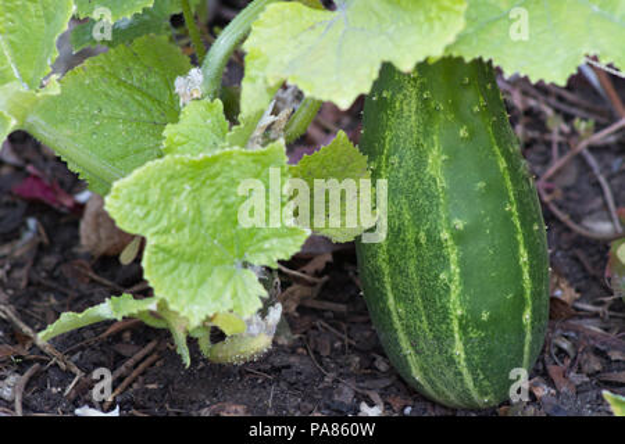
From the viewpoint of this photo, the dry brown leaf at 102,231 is 0.651 m away.
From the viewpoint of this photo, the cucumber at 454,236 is 0.529 m away.
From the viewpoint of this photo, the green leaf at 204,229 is 0.486 m away.
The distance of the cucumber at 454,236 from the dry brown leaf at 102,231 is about 0.213 m.
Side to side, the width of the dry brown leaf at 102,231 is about 0.020 m.
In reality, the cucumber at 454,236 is 0.082 m wide.
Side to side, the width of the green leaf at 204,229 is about 0.070 m.
